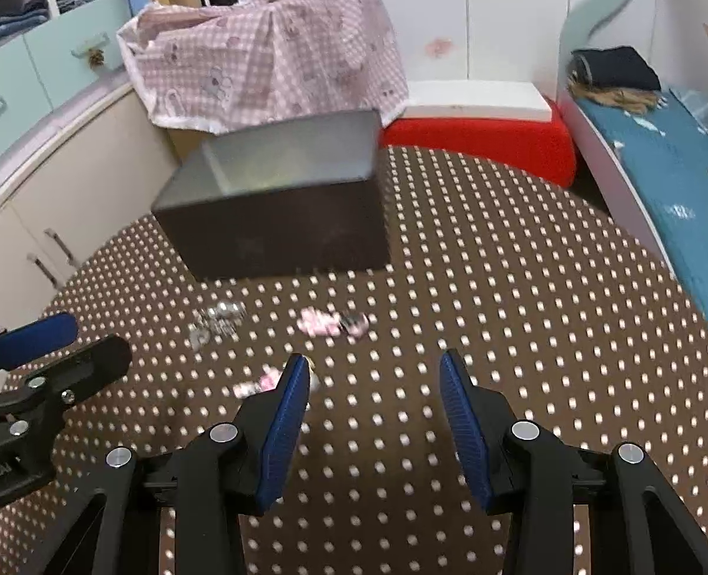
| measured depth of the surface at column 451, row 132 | 43.1 in. |
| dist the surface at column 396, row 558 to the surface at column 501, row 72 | 60.7 in. |
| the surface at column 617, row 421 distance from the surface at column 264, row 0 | 56.4 in. |
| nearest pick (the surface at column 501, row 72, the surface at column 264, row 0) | The surface at column 264, row 0. |
